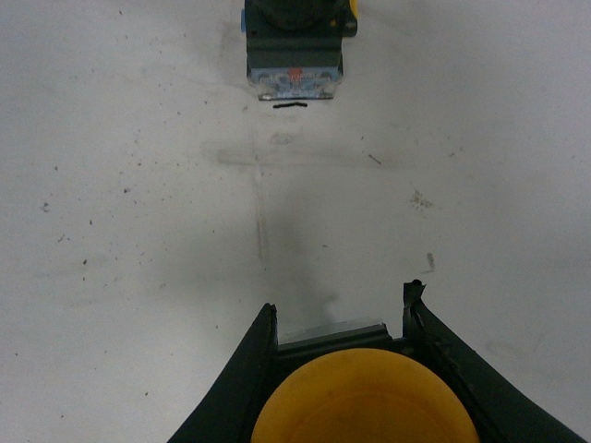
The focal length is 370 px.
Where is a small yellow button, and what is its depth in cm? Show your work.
Location: (365, 396)
Edge pixels: (271, 395), (456, 395)
Size in the image = 456 − 271 = 185 px
Physical size ≈ 3.2 cm
Depth = focal length × physical size / size in the image = 370 × 3.2 / 185 = 6.4 cm
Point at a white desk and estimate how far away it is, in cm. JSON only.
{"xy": [138, 231], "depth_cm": 15.1}
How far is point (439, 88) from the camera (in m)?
0.158
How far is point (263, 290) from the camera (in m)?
0.147
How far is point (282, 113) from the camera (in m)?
0.157
